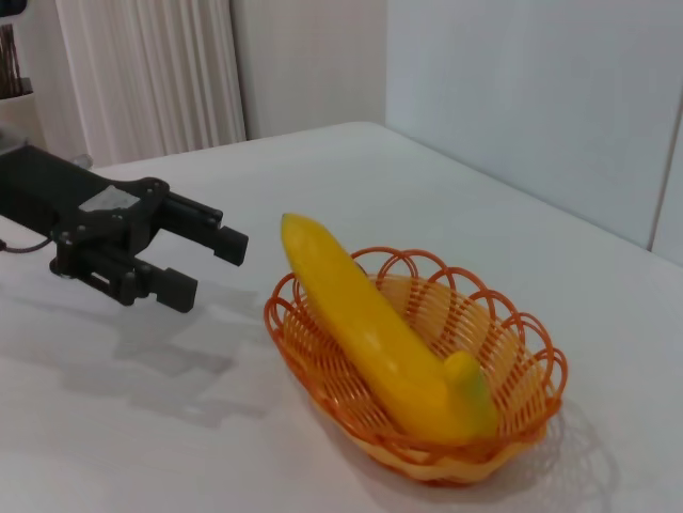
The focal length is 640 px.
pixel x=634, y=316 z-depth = 41.3 cm
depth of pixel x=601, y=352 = 38.2 cm
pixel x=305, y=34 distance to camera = 122.2 cm
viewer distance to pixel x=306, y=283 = 35.6 cm
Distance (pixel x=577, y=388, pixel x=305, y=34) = 101.8 cm
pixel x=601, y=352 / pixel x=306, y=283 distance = 17.8 cm
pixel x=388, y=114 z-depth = 78.7 cm
